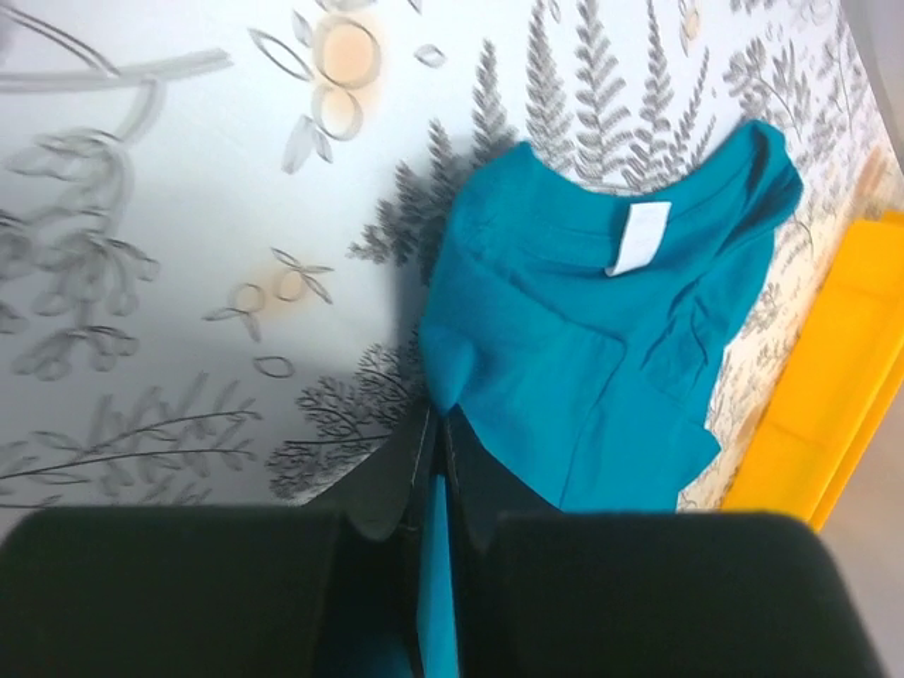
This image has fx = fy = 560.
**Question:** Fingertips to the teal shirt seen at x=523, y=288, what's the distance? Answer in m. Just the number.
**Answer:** 0.042

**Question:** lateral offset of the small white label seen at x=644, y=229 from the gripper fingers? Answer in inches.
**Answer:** right by 2.8

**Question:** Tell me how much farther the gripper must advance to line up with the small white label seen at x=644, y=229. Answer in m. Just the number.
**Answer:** 0.068

